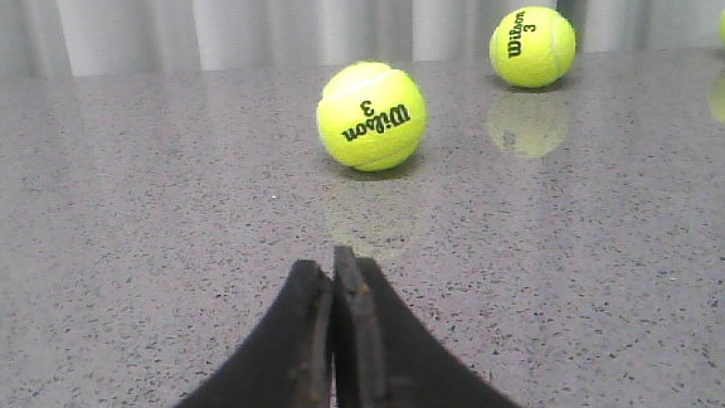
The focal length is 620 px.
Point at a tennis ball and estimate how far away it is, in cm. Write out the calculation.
Location: (370, 117)
Edges: (316, 117), (427, 117)
Apparent size = 427 − 316 = 111 px
Physical size ≈ 6.7 cm
Distance = focal length × physical size ÷ apparent size = 620 × 6.7 ÷ 111 = 37.4 cm
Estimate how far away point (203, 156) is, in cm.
43.6
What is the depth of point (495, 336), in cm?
24.1
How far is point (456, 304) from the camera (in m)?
0.260
